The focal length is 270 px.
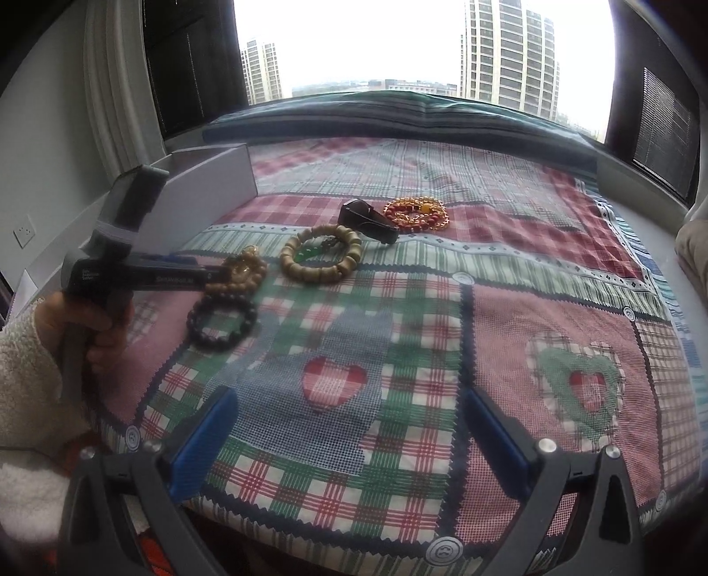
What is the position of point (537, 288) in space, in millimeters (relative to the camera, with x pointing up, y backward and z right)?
(18, -242, 201)

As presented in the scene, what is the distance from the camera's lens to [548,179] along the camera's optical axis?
45.0 cm

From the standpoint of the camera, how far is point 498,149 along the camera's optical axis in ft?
1.748

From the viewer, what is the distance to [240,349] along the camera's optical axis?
219 millimetres

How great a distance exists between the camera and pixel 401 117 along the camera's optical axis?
557 mm

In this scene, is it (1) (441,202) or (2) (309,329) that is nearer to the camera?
(2) (309,329)

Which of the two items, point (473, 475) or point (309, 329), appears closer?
point (473, 475)

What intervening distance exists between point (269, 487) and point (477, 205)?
407 millimetres

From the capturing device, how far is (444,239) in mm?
307

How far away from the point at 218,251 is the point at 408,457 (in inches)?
12.53

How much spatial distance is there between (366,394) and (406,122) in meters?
0.654

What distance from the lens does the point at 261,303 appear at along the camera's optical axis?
257mm

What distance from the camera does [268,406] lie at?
7.10 inches

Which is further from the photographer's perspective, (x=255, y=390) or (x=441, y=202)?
(x=441, y=202)

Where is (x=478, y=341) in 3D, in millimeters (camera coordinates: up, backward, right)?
(-31, -206, 106)

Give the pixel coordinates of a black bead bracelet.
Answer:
(221, 321)

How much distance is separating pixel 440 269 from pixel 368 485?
21.0cm

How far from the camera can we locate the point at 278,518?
0.126 meters
